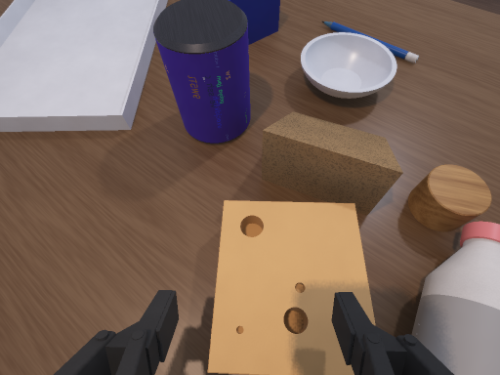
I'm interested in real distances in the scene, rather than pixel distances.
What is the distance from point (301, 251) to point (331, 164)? Around 69 mm
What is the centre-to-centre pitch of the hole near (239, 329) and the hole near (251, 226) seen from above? Around 67 mm
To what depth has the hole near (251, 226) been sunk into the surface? Around 15 mm
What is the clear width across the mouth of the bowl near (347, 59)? Around 94 mm
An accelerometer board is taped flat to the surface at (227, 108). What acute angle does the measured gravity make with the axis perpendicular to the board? Around 90°
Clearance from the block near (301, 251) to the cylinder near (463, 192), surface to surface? Around 65 mm
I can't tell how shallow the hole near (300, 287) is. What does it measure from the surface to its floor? Around 4 mm
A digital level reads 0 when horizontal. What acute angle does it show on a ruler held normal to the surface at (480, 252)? Around 45°
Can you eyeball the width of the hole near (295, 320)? Around 15 mm
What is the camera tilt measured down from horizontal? Around 60°
